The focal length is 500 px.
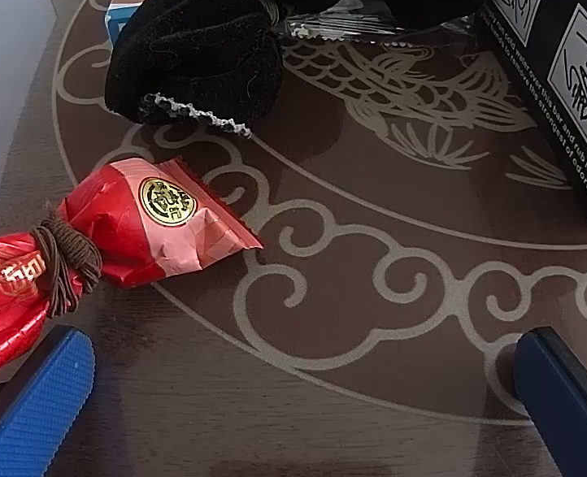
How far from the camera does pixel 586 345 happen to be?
117 mm

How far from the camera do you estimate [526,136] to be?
15.4 cm

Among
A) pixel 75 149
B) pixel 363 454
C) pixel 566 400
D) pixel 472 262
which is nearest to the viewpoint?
pixel 566 400

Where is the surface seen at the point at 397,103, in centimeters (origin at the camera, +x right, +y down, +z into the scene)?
(3.5, -4.5, 16.2)

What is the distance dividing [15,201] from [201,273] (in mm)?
70

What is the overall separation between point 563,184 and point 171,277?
4.85 inches

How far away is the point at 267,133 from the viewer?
0.16 m

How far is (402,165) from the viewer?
5.84 inches

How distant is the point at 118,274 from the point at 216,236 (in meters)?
0.03

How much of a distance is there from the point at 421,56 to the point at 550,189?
0.231 feet

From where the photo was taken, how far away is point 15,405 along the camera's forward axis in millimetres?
79

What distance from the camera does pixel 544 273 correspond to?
0.423ft

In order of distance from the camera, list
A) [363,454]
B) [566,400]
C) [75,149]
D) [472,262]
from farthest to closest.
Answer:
[75,149], [472,262], [363,454], [566,400]

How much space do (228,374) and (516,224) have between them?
0.298ft

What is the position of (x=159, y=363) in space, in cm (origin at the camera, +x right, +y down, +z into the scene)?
(-3.3, 3.2, 11.9)

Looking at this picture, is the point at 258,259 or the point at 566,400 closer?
the point at 566,400

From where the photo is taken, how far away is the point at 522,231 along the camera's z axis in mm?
136

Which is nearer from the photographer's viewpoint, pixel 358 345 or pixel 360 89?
pixel 358 345

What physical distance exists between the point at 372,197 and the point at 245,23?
0.200ft

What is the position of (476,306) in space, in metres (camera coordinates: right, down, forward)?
(0.048, 0.019, 0.125)

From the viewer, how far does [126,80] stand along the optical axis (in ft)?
0.41

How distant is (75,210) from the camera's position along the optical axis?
10.9cm

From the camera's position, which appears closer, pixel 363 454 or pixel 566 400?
pixel 566 400
